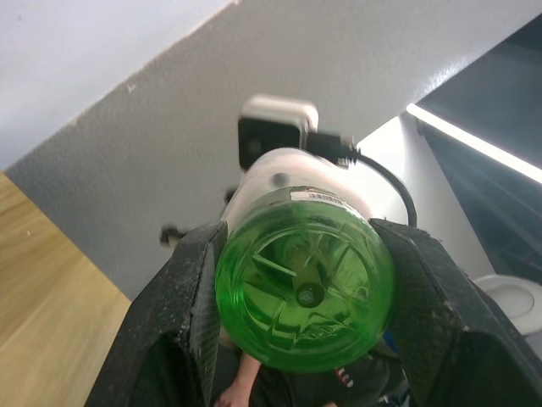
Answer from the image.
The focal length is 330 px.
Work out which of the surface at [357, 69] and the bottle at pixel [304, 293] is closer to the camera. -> The bottle at pixel [304, 293].
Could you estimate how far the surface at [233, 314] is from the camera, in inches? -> Approximately 3.2 inches.
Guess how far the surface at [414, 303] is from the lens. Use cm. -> That's 7.0 centimeters.
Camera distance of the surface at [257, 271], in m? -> Somewhere near 0.082 meters.
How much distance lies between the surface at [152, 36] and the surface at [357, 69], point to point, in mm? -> They're about 416 millimeters apart.
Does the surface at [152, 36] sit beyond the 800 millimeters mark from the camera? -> nope
